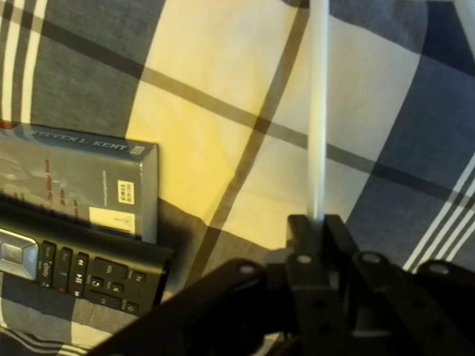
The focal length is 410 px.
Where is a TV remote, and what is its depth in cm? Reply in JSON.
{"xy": [22, 240], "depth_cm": 23.9}
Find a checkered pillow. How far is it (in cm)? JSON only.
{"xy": [217, 154], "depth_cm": 25.6}
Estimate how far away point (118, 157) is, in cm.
23.7
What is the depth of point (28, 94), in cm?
24.6
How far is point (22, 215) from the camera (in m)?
0.241
